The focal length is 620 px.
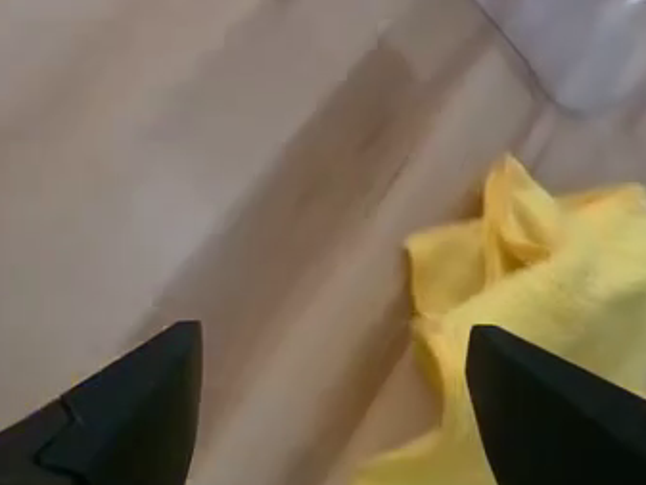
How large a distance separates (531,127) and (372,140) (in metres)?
0.099

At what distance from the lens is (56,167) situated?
0.613ft

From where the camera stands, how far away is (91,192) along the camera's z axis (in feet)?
0.627

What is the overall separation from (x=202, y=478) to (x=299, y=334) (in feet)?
0.193

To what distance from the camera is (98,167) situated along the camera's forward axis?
0.636 feet

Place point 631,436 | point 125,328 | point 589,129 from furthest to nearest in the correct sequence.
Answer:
point 589,129, point 125,328, point 631,436

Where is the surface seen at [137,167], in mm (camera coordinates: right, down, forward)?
(-61, -24, 200)

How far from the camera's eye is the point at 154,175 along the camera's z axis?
0.203 m

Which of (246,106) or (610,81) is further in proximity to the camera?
(610,81)

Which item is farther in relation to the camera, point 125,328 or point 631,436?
point 125,328

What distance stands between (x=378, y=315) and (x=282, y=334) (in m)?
0.043

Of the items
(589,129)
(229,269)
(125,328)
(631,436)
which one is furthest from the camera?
(589,129)

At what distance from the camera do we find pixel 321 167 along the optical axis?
239 mm

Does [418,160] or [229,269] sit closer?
[229,269]

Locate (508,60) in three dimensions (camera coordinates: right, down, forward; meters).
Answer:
(0.090, -0.089, 0.308)

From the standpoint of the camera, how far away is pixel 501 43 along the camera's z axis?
30.8 cm

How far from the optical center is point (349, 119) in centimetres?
25.0

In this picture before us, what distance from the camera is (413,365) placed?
24.9 centimetres

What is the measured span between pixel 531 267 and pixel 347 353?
0.087 meters

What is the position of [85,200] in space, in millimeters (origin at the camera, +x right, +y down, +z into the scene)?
(-74, -13, 190)

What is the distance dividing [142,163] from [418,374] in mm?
134

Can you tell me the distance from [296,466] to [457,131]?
0.525 feet

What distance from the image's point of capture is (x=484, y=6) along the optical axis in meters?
0.305
